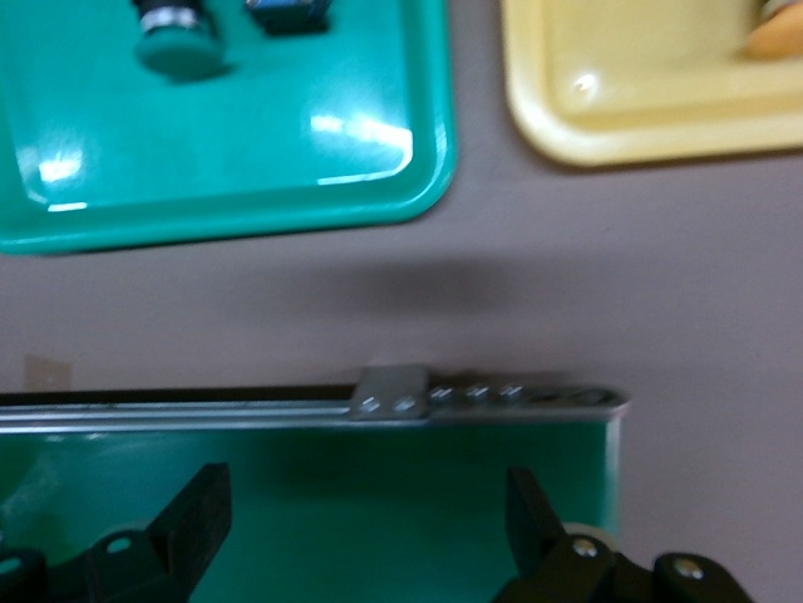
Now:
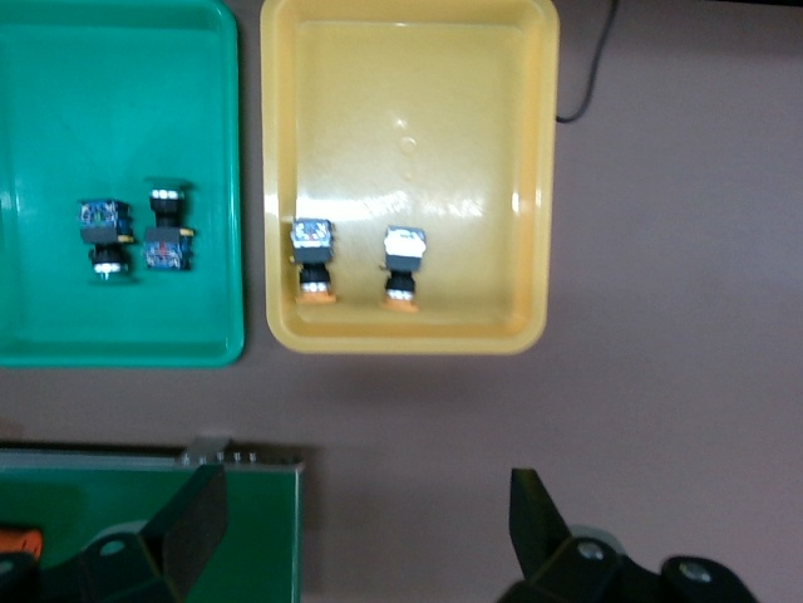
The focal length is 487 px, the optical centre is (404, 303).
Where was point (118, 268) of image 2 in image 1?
[193, 24]
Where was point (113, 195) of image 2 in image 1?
out of view
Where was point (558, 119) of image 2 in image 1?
out of view
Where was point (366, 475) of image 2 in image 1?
[693, 422]
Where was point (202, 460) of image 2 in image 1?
[405, 402]
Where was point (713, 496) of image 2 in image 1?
out of view
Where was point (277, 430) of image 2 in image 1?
[517, 345]
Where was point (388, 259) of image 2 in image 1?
out of view
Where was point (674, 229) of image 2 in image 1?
out of view
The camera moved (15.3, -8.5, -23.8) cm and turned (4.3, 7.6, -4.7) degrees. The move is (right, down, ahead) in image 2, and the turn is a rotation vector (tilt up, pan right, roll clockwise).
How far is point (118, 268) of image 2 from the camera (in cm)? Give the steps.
In image 1: (193, 24)
Lens distortion: small
With the camera's turn undone = (193, 24) rotated by (-4.3, -7.6, 4.7) degrees = (146, 35)
Disparity in y = 35 - 268 = -233 px
Pixels from centre = 35 - 303 = -268 px
Depth = (focal length * move down - pixels from centre * move ahead) / disparity = (487 * (-8.5) - (-268) * (-23.8)) / (-233) = (-4139.5 - 6378.4) / (-233) = -10517.9 / (-233) = 45.1 cm
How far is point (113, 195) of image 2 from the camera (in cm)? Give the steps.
In image 1: out of view, so can't triangulate
Depth: about 46.4 cm
